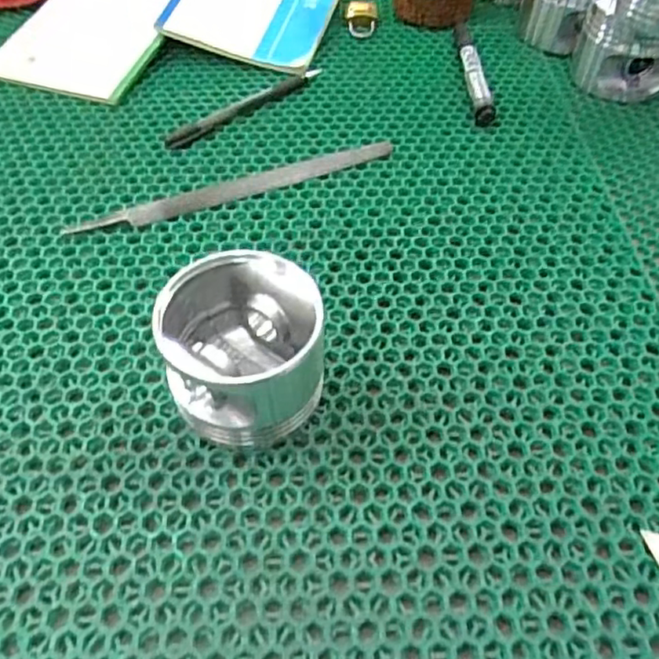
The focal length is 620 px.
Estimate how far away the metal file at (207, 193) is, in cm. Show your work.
Opposite edges: (63, 234), (392, 144)
True span parallel to the image plane ≈ 24.9 cm
Span in pixels = √((392 - 63)² + (234 - 144)²) = 341 px
Depth = focal length · true span / span in pixels = 620 · 24.9 / 341 = 45.3 cm
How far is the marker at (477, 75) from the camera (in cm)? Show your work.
Opposite edges: (462, 22), (488, 125)
True span parallel to the image plane ≈ 9.2 cm
Span in pixels = √((488 - 462)² + (125 - 22)²) = 106 px
Depth = focal length · true span / span in pixels = 620 · 9.2 / 106 = 53.8 cm
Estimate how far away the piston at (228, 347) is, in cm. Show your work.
Opposite edges: (240, 249), (240, 447)
True span parallel to the image plane ≈ 10.3 cm
Span in pixels = 447 - 249 = 198 px
Depth = focal length · true span / span in pixels = 620 · 10.3 / 198 = 32.3 cm
